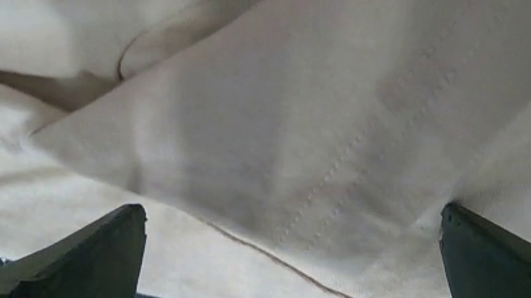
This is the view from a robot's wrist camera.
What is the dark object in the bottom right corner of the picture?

It looks like a dark finger of the gripper.

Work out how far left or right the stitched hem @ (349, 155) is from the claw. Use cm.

Right 1.6 cm.

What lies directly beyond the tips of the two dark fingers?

pale, creased fabric

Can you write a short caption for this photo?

A robot gripper reaches toward a rumpled piece of pale cloth with visible stitching.

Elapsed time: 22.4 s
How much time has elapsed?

The elapsed time is 22.4 s.

